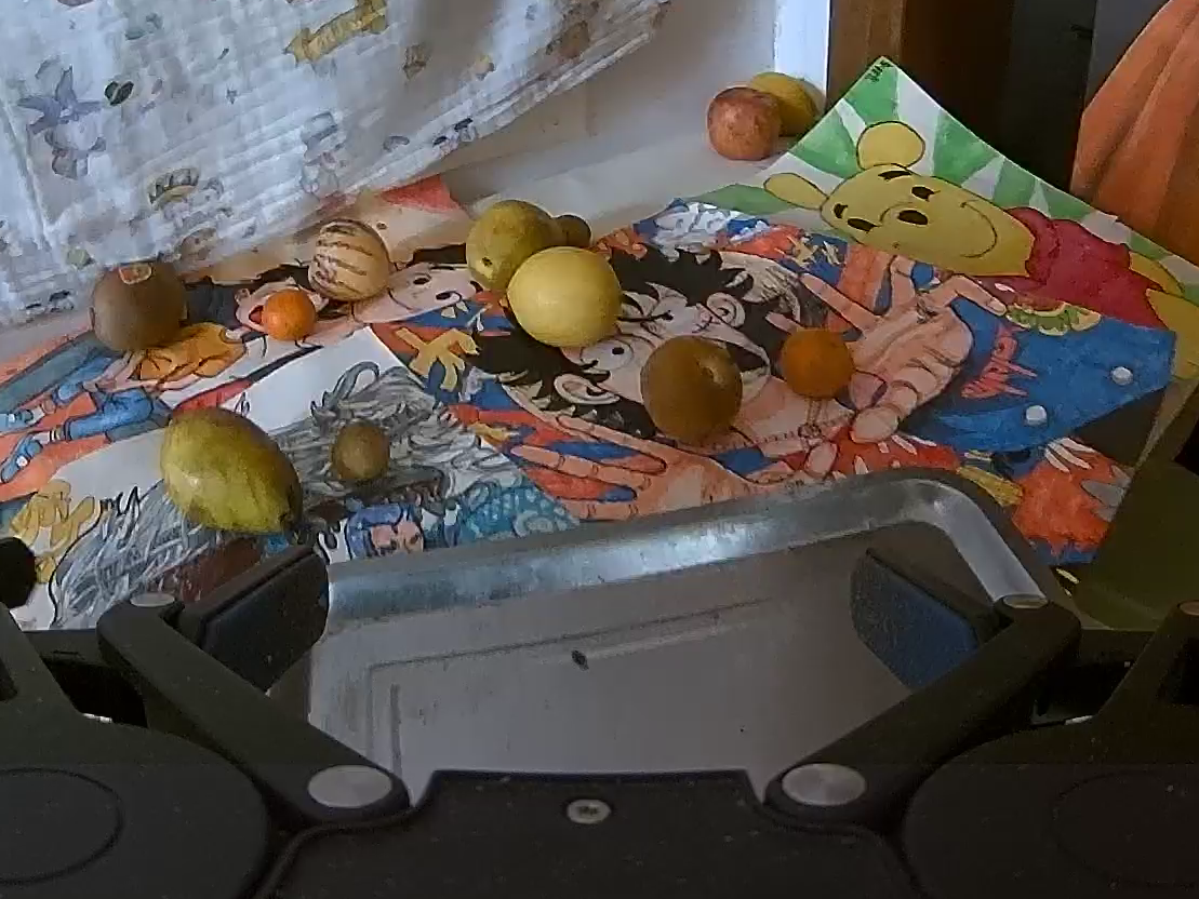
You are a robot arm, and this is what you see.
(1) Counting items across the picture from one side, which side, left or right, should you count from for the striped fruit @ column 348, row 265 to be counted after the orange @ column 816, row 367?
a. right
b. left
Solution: a. right
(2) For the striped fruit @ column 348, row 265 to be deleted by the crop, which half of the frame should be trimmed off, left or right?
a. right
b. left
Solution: b. left
